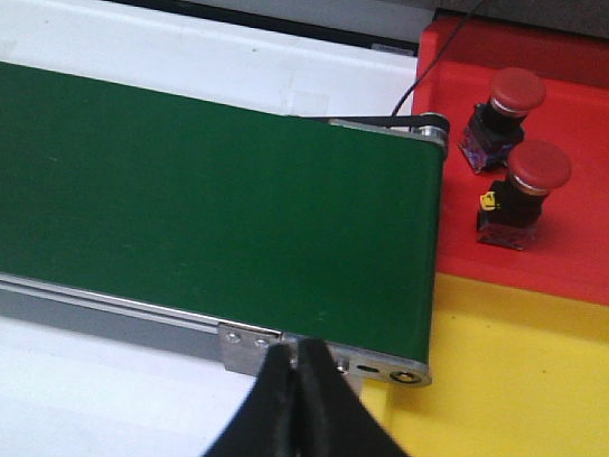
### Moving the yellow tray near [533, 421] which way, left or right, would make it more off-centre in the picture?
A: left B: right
B

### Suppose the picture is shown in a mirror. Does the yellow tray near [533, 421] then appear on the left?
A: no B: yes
B

